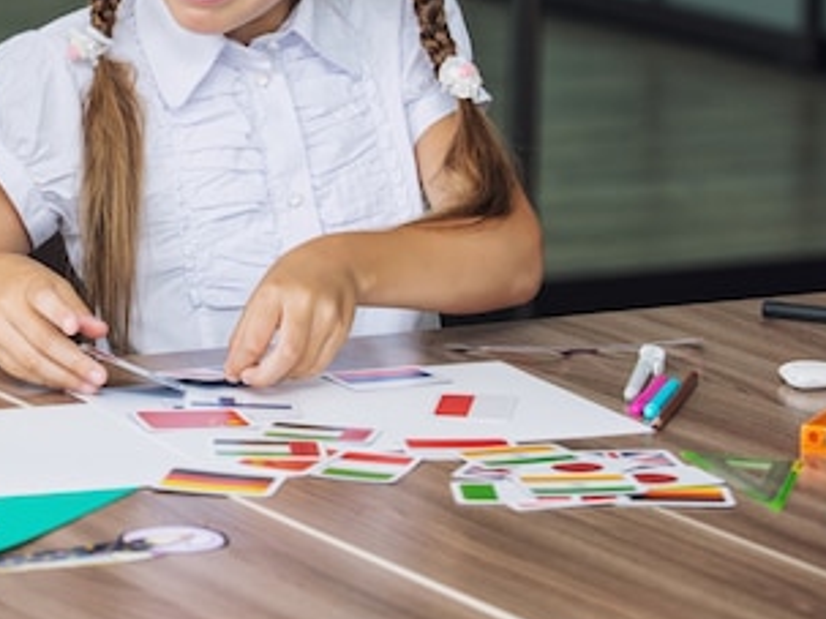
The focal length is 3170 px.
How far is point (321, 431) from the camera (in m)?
2.090
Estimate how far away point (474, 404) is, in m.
2.166
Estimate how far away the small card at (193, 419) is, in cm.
211.7
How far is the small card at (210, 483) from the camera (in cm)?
196.4
